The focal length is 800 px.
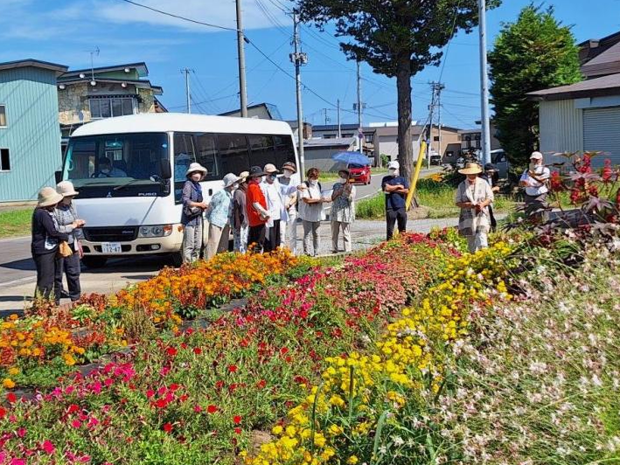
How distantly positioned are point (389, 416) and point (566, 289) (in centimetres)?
167

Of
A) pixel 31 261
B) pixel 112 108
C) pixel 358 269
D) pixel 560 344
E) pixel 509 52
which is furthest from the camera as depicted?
pixel 112 108

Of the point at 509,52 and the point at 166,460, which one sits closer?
the point at 166,460

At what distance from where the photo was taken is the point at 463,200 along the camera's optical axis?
33.1 ft

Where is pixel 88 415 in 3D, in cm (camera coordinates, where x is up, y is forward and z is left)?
(-102, 448, 123)

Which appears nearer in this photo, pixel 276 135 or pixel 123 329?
pixel 123 329

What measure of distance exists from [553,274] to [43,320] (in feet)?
13.5

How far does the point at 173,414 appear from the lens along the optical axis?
4.64 m

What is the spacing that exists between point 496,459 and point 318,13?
23726 mm

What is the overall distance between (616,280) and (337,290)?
3654 mm

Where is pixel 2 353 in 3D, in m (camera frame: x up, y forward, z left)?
(-0.81, 5.40, 2.07)

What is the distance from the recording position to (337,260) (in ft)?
36.4

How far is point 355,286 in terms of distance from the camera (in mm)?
7907

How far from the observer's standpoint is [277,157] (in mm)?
18660

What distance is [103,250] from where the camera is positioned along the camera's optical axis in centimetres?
1421

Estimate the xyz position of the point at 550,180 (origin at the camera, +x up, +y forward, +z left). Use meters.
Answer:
(0.43, 6.57, -1.98)

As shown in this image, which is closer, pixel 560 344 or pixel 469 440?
pixel 469 440

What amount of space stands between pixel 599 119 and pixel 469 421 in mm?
20916

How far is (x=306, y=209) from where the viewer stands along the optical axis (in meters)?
14.3

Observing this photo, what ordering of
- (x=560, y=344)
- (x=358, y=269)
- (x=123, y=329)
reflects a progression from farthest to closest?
(x=358, y=269) → (x=123, y=329) → (x=560, y=344)

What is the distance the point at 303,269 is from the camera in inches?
376

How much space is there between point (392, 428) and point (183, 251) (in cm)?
929

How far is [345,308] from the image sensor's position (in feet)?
23.8
